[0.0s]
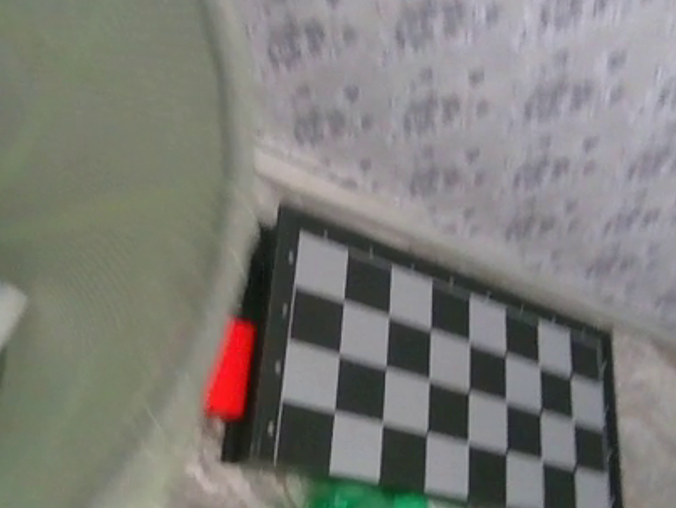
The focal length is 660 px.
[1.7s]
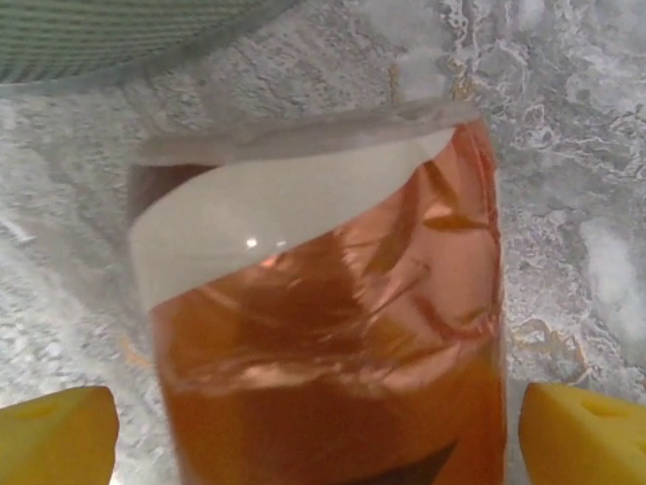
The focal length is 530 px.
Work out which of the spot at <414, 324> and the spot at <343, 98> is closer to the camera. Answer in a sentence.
The spot at <414, 324> is closer to the camera.
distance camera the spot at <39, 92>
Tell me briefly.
Looks like 116 millimetres.
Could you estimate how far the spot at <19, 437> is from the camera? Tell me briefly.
71 millimetres or so.
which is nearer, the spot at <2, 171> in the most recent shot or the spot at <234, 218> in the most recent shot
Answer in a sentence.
It looks like the spot at <234, 218> in the most recent shot is nearer.
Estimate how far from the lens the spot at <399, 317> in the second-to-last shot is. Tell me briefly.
About 492 millimetres from the camera.
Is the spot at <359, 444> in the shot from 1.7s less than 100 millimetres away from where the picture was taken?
Yes.
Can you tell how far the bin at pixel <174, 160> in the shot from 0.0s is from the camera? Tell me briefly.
177 millimetres, roughly.
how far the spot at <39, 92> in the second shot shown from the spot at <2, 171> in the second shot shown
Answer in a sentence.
I'd say 20 millimetres.
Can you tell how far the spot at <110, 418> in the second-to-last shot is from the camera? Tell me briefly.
Estimated at 134 millimetres.
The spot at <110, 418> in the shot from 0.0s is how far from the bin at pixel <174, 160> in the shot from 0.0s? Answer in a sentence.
My estimate is 73 millimetres.
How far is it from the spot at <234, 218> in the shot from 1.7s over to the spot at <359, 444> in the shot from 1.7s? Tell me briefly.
About 31 millimetres, straight-line.
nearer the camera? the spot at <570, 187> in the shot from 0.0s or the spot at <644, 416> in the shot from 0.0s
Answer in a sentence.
The spot at <570, 187> in the shot from 0.0s sits closer.
